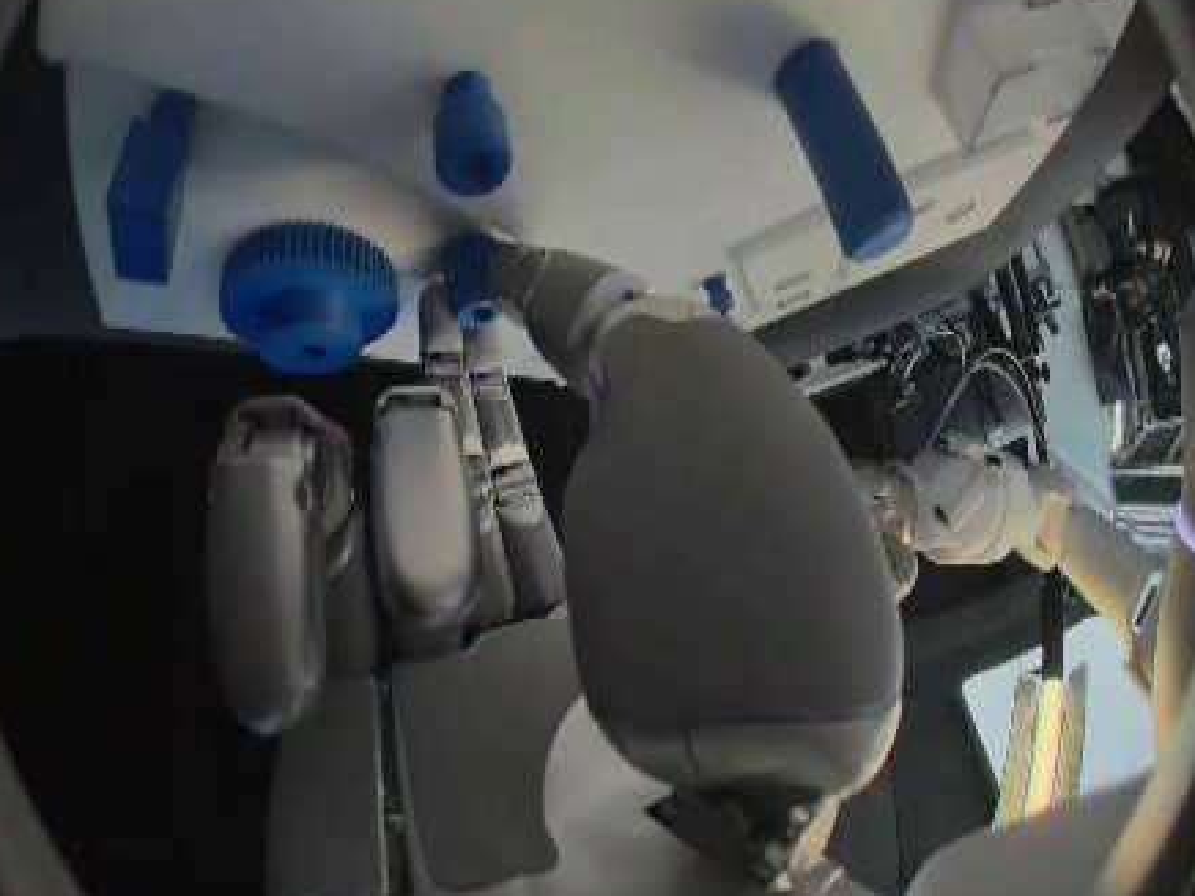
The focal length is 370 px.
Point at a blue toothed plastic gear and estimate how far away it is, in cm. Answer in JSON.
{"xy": [308, 297], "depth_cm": 8.9}
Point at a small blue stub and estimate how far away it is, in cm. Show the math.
Pixel: (472, 152)
Edges: (472, 72), (472, 195)
Size in pixels = 195 - 72 = 123 px
Real size ≈ 1.8 cm
Depth = focal length * real size / size in pixels = 370 * 1.8 / 123 = 5.4 cm
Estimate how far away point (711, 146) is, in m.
0.087
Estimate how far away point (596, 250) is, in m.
0.127
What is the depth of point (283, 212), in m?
0.070
